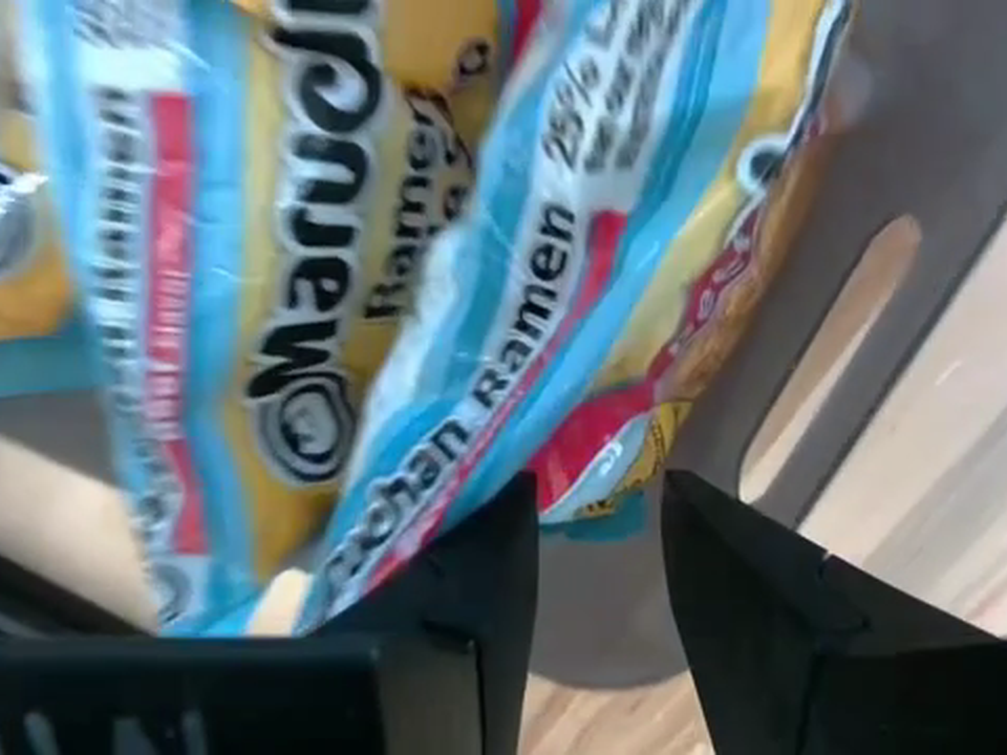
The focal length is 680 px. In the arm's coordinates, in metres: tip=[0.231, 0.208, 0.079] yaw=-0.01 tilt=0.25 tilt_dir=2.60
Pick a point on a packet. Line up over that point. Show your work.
Packet: pixel (594, 273)
Spot straight below the gripper: (611, 457)
Error right in the image: about 0.003 m
Error up in the image: about 0.037 m
Image right, in the arm's axes = (cos(yaw), sin(yaw)) = (cos(-0.01), sin(-0.01)) = (1.000, -0.010)
Image up, in the arm's axes = (-sin(yaw), cos(yaw)) = (0.010, 1.000)
Move = error right * image right + error up * image up = 0.003 * (1.000, -0.010) + 0.037 * (0.010, 1.000) = (0.003, 0.037) m
Target = tip + move = (0.231, 0.208) + (0.003, 0.037) = (0.234, 0.245) m
Distance to move = sqrt(0.003^2 + 0.037^2) = 0.037 m
Already lined up (within 0.02 m)? 0.037 >= 0.02, so no
